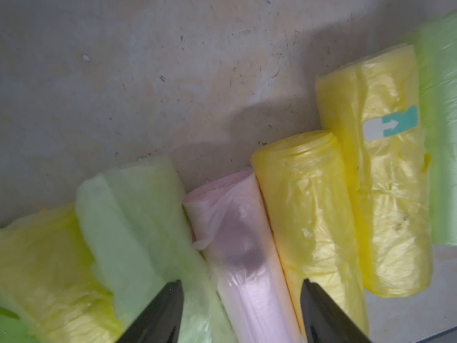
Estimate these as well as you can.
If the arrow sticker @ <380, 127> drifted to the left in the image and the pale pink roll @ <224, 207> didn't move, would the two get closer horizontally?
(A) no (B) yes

B

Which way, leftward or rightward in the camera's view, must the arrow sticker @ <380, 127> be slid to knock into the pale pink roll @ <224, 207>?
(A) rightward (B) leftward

B

